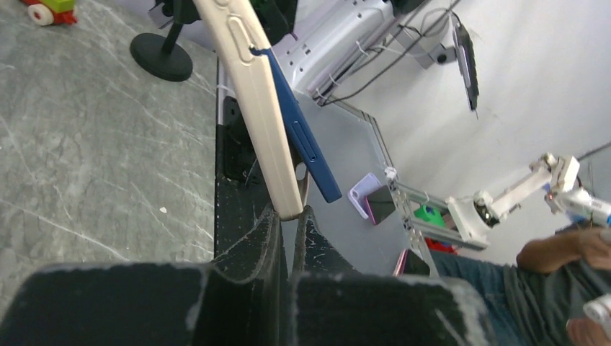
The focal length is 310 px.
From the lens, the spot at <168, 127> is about 500 millimetres away.
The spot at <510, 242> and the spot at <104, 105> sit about 2267 millimetres from each other.
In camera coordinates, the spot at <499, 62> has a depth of 1151 millimetres.
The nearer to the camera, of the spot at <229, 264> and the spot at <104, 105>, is the spot at <229, 264>.
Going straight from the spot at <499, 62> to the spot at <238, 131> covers 1089 millimetres.
